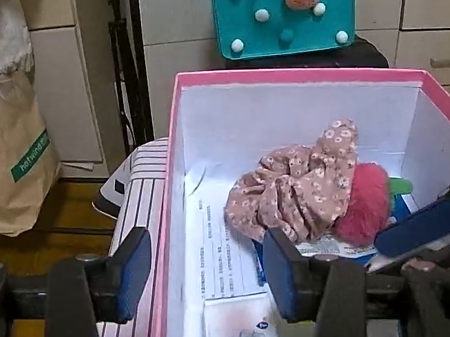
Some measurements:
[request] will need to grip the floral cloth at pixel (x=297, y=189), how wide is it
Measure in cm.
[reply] 9.8 cm
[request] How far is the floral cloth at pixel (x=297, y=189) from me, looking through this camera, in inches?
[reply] 11.3 in
